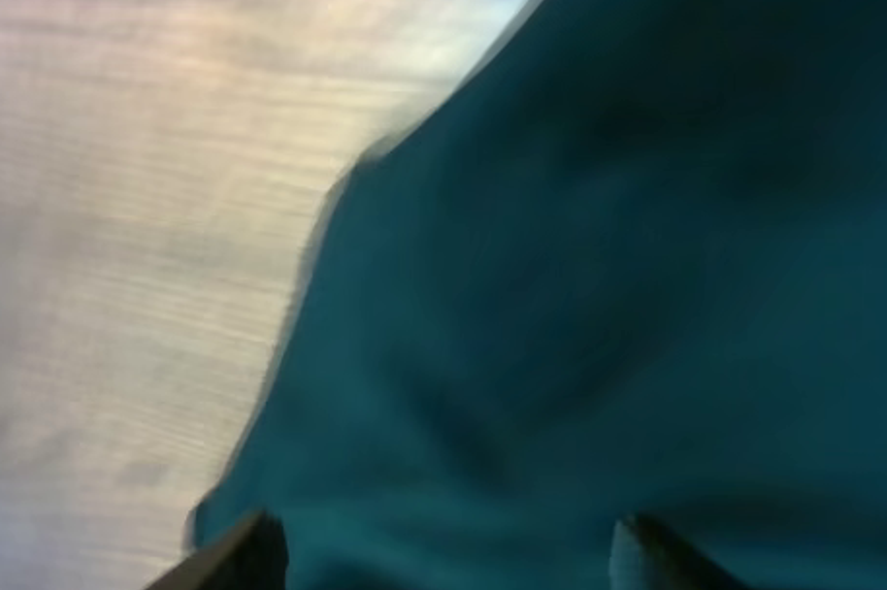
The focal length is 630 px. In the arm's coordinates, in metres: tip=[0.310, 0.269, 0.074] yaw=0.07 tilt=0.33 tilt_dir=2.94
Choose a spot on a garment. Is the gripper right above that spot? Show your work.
Garment: pixel (688, 303)
Where the gripper would land: (543, 349)
Offset right in the picture ≈ 0.033 m
Offset up in the picture ≈ 0.017 m
Picture right, in the arm's axes = (cos(yaw), sin(yaw)) = (cos(0.07), sin(0.07)) = (0.998, 0.070)
Picture up, in the arm's axes = (-sin(yaw), cos(yaw)) = (-0.070, 0.998)
Move = offset right × picture right + offset up × picture up = 0.033 × (0.998, 0.070) + 0.017 × (-0.070, 0.998) = (0.032, 0.019) m
Target = tip + move = (0.310, 0.269) + (0.032, 0.019) = (0.342, 0.288) m
Distance to move = √(0.032² + 0.019²) = 0.037 m
Lined up (within 0.02 m)? 0.037 ≥ 0.02, so no
